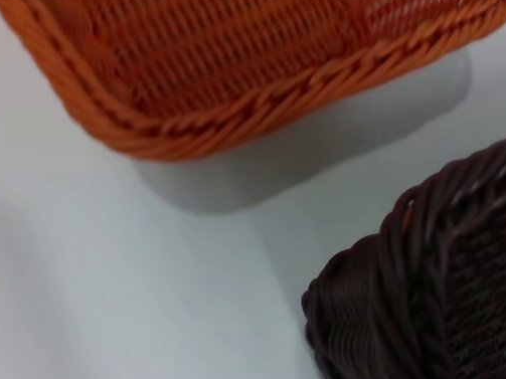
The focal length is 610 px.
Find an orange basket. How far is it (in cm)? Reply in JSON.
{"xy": [187, 29], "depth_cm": 29.7}
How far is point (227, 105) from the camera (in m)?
0.204
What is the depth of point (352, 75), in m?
0.220
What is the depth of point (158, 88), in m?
0.284
